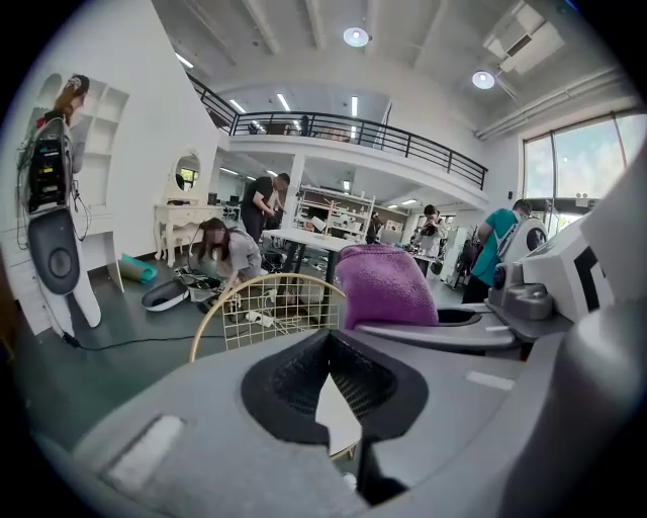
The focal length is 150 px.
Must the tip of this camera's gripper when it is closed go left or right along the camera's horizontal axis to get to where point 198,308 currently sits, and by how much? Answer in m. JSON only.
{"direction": "left", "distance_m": 1.074}

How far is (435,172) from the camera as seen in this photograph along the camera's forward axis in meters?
3.06

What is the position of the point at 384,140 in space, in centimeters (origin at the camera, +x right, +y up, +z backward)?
(152.5, 298.9, -322.5)

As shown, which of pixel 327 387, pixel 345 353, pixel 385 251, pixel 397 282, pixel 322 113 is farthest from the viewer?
pixel 322 113

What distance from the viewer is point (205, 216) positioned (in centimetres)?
183.4

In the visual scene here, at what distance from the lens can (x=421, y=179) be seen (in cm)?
321.1

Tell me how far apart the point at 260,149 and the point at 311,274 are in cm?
377.4

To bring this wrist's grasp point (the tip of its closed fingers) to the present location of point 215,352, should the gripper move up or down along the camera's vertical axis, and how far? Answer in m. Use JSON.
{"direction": "down", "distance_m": 0.554}

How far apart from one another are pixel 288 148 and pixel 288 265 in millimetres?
3698

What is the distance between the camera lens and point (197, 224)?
1.86m

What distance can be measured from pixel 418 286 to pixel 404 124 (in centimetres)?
521.5

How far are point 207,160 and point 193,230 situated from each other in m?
1.16

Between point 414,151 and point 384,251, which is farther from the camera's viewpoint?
point 414,151

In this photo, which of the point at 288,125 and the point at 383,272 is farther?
the point at 288,125

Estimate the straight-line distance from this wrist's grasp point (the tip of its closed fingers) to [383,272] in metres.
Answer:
0.06

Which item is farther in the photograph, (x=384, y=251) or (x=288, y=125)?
(x=288, y=125)

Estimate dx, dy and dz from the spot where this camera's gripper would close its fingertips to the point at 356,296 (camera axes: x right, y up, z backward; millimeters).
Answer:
(16, 22, -5)

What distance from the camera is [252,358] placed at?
0.07 metres

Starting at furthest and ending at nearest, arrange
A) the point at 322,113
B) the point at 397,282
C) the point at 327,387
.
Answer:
the point at 322,113, the point at 327,387, the point at 397,282

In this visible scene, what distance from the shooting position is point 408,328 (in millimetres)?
93

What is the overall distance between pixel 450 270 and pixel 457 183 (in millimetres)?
2341

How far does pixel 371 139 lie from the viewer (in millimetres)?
3309

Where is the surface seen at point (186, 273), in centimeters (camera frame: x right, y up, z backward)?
(-149.4, -18.9, -130.6)

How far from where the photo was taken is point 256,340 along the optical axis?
939mm

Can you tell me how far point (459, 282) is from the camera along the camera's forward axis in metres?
3.24

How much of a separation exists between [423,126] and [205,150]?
5.19 meters

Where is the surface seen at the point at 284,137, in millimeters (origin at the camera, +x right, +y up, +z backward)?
(-1048, 3072, -3280)
